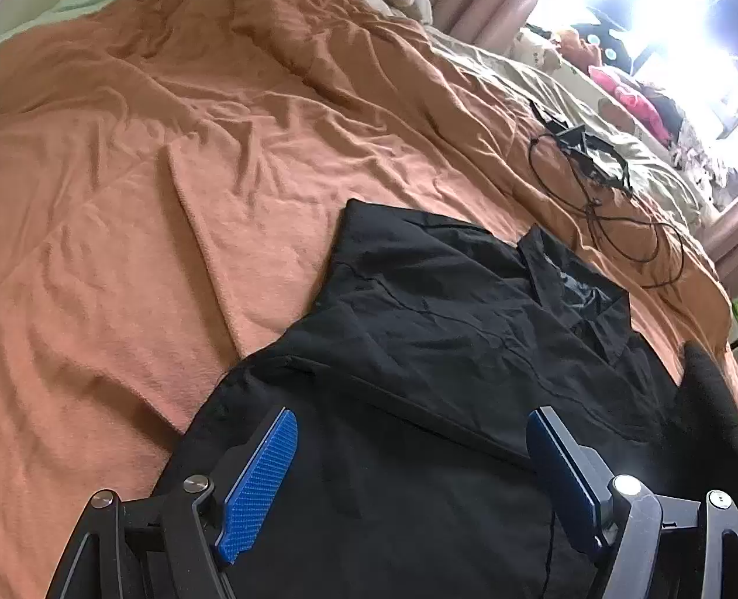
Operator: Relative to the spot at (264, 231), how far back does the spot at (359, 160) sit?
A. 10.7 centimetres B. 5.7 centimetres C. 3.0 centimetres D. 20.2 centimetres
Robot: A
Operator: Determine the distance from the spot at (492, 325) to the spot at (276, 337).
A. 16.3 centimetres B. 26.5 centimetres C. 43.2 centimetres
Robot: A
Operator: The spot at (406, 443) — depth?
A. 20.5 centimetres B. 14.5 centimetres
Robot: A
